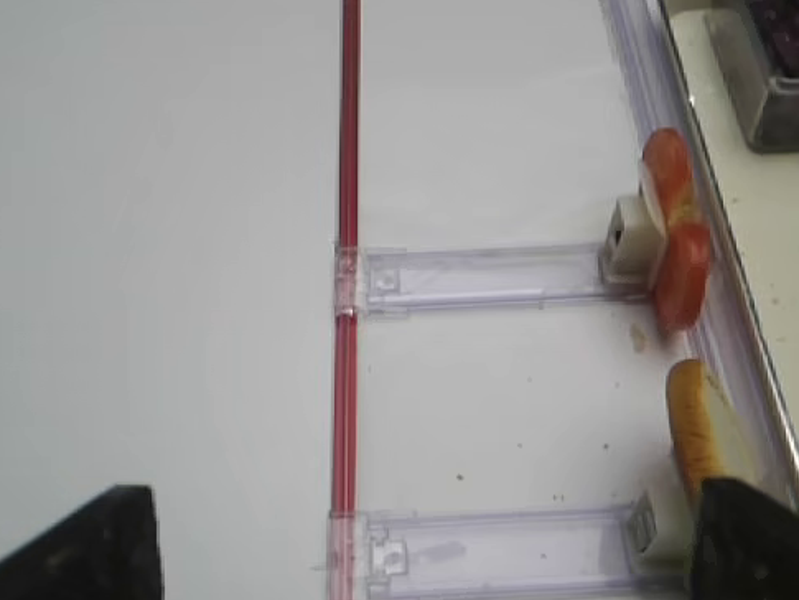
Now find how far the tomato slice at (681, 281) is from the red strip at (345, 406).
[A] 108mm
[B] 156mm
B
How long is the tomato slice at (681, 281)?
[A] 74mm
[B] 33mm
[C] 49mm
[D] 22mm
C
